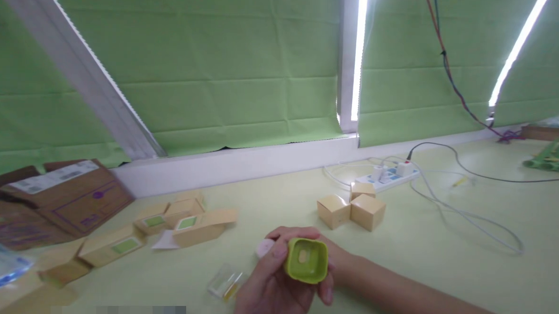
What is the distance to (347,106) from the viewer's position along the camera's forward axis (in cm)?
60.3

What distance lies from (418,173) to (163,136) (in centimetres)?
88.3

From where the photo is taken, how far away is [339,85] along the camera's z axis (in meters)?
0.57

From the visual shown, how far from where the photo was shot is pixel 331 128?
66.3cm

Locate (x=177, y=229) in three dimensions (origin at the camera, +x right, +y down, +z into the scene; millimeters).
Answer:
(-202, 194, 339)

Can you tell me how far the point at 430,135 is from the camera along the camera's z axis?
0.63 meters

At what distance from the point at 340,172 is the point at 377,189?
168 millimetres

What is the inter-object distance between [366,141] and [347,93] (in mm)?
263

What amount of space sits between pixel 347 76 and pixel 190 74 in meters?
0.53

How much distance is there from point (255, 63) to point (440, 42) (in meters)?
0.64

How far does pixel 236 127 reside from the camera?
612mm

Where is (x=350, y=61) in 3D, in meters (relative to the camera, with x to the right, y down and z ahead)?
(0.255, -0.455, 0.519)

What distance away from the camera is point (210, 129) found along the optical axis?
604mm

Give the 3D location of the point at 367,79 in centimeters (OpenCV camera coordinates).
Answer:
(31.4, -36.6, 51.1)

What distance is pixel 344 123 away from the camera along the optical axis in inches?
25.20

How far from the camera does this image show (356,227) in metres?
0.31

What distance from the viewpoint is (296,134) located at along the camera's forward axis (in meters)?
0.66
